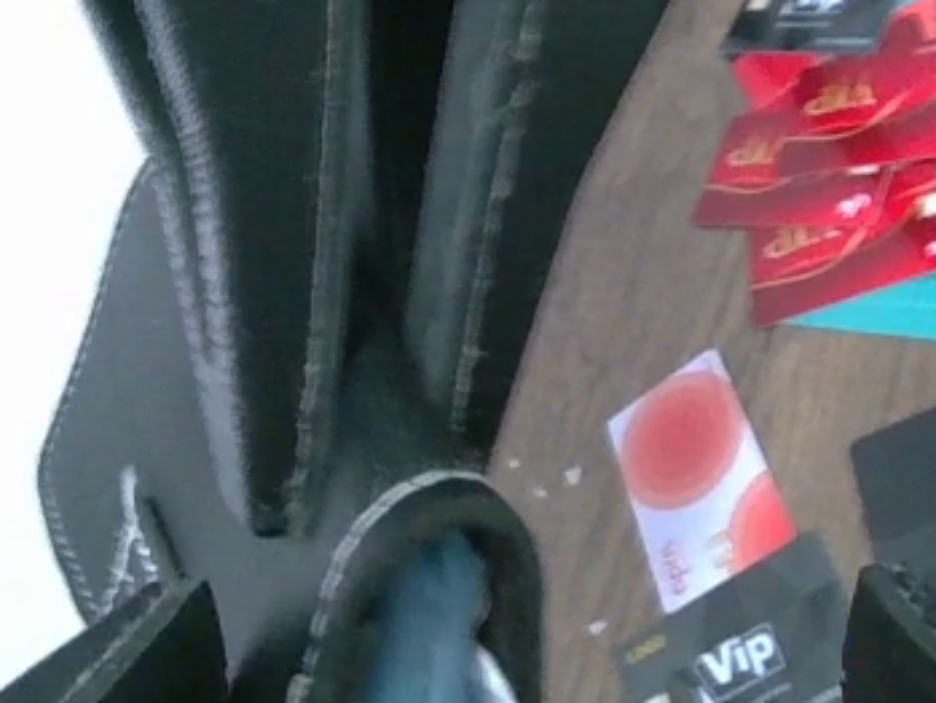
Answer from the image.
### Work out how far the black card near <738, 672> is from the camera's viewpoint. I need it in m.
0.33 m

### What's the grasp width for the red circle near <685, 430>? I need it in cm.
5 cm

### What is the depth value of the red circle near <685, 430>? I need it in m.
0.39 m

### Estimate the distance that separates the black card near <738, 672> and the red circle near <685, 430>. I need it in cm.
9 cm

